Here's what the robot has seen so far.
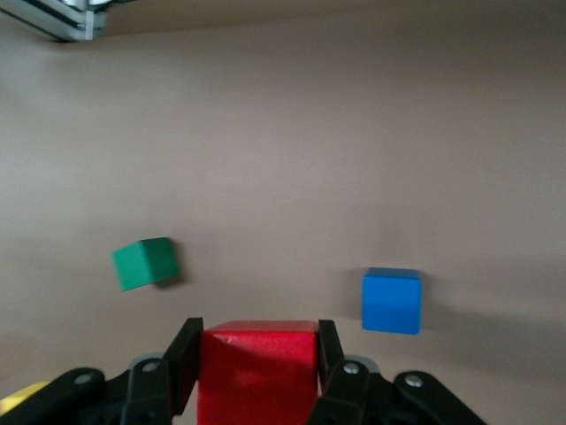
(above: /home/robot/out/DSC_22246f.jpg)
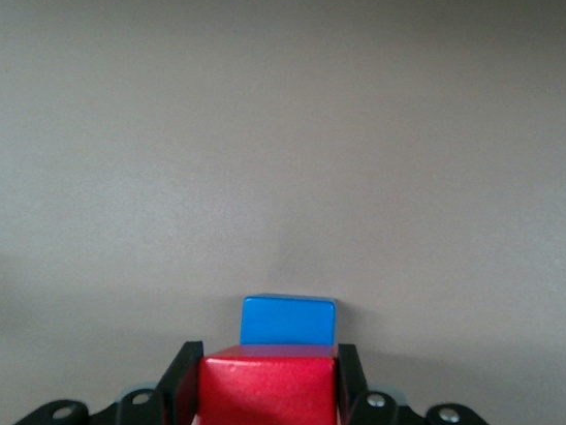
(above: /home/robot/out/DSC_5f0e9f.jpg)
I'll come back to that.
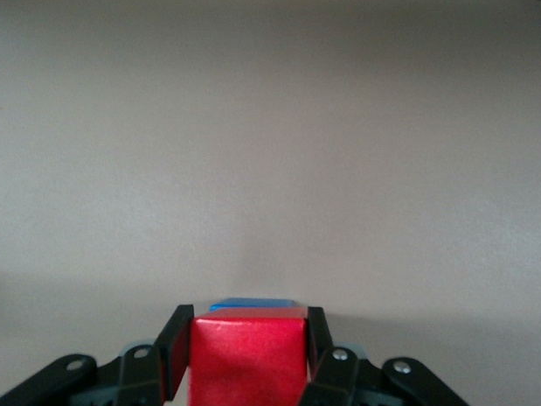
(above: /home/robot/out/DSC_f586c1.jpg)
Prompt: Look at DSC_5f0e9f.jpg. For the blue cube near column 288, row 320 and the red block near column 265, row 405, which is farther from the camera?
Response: The blue cube.

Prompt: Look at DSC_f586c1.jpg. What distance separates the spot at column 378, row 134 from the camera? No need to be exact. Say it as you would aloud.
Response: Twenty-six centimetres.

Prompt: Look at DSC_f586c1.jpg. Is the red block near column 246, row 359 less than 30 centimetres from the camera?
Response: Yes.

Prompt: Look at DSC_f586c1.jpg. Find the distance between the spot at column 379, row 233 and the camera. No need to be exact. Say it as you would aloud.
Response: Twenty-five centimetres.

